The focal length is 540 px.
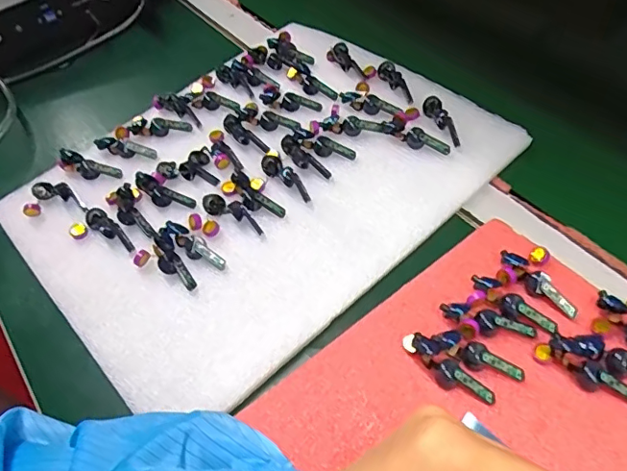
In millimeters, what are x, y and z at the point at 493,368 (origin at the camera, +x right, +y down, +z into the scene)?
(103, 76, 307)

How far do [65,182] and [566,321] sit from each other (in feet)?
1.234

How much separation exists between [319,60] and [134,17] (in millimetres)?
223

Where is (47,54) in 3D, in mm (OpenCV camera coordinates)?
(-275, -187, 553)

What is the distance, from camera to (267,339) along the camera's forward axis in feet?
1.098

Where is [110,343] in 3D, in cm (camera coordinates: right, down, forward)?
(-13.0, 6.9, 34.4)

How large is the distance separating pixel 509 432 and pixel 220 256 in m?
0.212

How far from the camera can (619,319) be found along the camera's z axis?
315 mm

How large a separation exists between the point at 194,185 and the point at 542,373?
27.8cm

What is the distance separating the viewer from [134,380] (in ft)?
1.081

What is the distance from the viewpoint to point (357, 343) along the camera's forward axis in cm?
32.6

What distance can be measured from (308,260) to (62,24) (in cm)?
40.8

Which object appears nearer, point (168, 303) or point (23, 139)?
point (168, 303)

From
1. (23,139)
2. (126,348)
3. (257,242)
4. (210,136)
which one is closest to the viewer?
(126,348)

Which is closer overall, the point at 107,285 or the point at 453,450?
the point at 453,450

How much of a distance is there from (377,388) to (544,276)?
0.410ft

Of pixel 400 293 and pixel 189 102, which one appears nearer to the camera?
pixel 400 293

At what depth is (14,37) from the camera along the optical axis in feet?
1.834

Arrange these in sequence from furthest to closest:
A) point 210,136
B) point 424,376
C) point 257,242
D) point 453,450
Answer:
point 210,136
point 257,242
point 424,376
point 453,450

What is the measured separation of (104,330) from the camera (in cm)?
35.1

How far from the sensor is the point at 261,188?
40.7cm

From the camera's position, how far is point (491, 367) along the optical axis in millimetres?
307

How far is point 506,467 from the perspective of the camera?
0.626 feet
